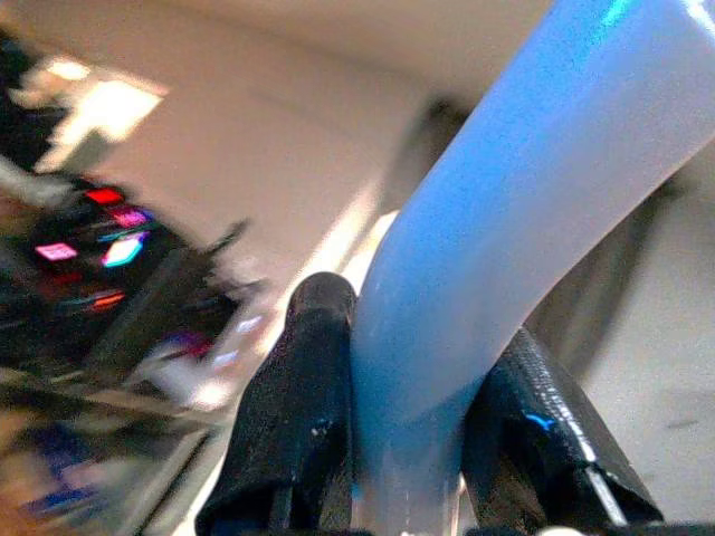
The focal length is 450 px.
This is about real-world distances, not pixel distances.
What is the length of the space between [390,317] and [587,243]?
0.094 feet

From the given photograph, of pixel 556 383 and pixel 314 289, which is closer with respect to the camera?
pixel 556 383

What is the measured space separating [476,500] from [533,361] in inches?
0.94

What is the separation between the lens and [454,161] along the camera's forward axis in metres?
0.06

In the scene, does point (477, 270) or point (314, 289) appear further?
point (314, 289)

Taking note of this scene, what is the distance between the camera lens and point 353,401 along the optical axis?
0.07 metres

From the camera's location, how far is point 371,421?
0.227 feet

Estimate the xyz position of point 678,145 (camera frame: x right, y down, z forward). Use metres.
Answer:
(0.043, -0.016, 0.060)

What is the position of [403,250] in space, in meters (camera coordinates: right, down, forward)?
(0.007, -0.002, 0.062)

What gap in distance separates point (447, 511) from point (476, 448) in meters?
0.02

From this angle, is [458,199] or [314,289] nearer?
[458,199]

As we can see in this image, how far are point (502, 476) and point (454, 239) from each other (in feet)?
0.11

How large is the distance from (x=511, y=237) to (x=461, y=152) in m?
0.01

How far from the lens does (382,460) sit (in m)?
0.07

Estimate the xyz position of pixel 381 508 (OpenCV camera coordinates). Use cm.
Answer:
(0.4, 4.1, 7.5)

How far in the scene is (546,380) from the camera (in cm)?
5.9

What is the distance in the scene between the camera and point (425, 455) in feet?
0.23

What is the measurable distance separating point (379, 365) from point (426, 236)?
0.066 ft

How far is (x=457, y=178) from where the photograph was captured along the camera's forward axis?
0.195 feet

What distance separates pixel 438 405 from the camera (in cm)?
6.6

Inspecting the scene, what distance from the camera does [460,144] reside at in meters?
0.06
